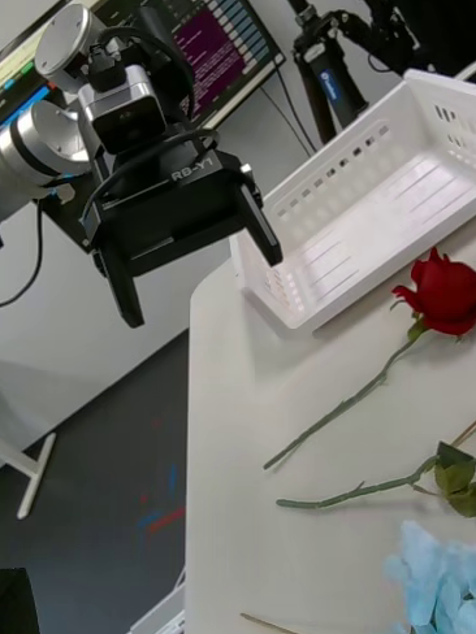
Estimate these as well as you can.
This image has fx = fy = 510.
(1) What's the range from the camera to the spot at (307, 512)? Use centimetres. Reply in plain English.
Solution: Seen from the camera, the spot at (307, 512) lies at a depth of 48.9 cm.
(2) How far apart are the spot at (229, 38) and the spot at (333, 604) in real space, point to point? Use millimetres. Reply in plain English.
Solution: A straight line from the spot at (229, 38) to the spot at (333, 604) would be 2023 mm long.
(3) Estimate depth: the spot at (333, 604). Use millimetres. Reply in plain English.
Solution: The camera is separated from the spot at (333, 604) by 408 mm.
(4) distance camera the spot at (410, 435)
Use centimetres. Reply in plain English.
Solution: From the viewpoint of this photo, the spot at (410, 435) is 46.8 cm away.
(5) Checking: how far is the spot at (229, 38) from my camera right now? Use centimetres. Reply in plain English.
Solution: Looking through the camera, the spot at (229, 38) is about 195.7 cm away.
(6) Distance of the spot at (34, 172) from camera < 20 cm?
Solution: No
